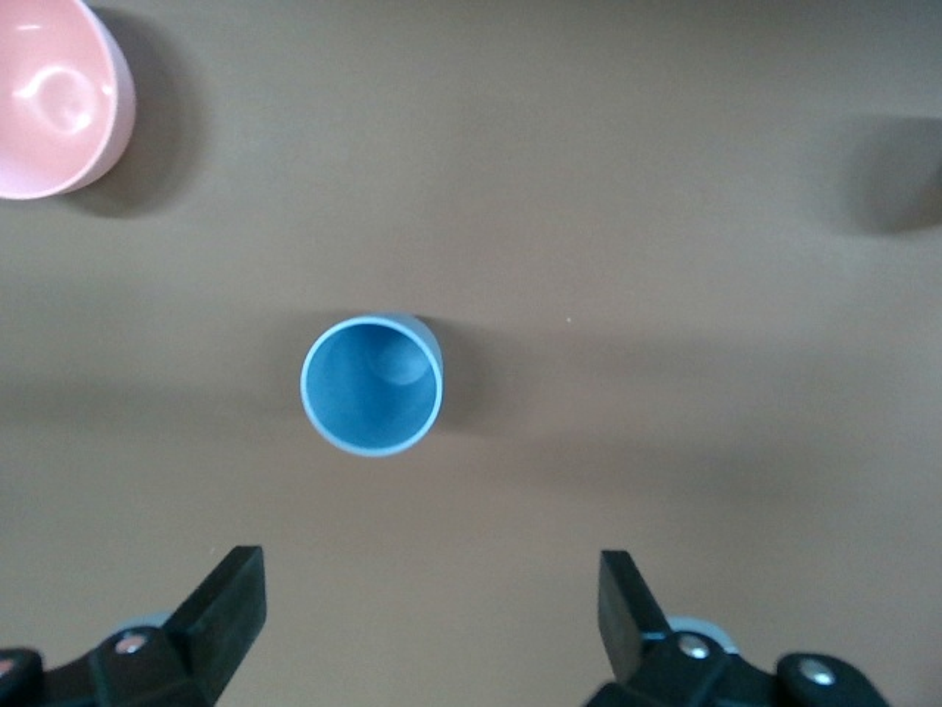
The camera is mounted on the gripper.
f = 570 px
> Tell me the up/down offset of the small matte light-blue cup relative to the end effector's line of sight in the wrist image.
0.7in up.
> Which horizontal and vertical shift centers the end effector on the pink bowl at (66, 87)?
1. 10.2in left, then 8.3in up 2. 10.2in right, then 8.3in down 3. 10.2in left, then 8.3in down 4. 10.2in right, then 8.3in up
1
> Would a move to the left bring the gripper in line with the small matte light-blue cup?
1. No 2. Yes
2
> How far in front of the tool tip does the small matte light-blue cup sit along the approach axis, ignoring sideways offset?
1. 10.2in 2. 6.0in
1
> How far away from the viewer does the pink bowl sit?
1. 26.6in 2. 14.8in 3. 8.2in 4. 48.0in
2
